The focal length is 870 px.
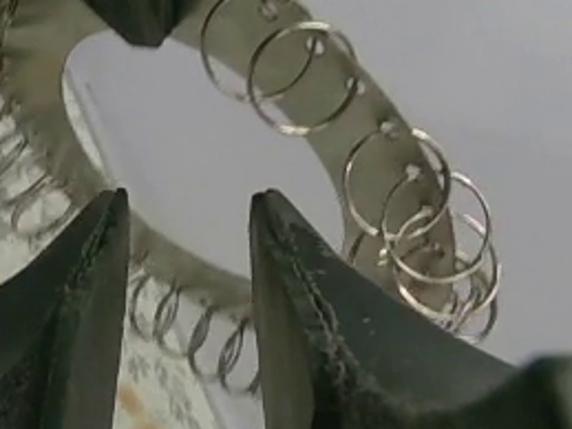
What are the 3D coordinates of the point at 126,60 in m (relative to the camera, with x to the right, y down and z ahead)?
(-0.189, -0.181, 1.002)

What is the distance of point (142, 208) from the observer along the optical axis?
3.149 feet

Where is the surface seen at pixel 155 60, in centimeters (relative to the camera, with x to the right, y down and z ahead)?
(-15.1, -17.7, 97.9)

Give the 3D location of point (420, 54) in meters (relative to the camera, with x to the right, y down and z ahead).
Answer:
(0.125, -0.151, 0.815)

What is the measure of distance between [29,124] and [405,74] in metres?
0.638

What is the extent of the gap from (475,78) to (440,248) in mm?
638

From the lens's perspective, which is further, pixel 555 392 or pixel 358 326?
pixel 358 326

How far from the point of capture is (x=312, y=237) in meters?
0.122

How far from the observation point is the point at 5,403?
0.198ft

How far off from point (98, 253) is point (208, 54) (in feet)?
0.227

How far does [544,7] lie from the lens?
763 mm

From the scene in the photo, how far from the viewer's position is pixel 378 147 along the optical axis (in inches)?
6.77

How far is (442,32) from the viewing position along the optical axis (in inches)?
31.78

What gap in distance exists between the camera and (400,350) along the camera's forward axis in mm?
85

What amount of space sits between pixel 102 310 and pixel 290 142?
769mm

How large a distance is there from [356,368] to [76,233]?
54 mm

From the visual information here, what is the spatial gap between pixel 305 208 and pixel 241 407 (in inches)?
7.98

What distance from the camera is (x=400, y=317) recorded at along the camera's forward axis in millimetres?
95

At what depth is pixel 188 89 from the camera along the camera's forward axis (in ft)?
3.111
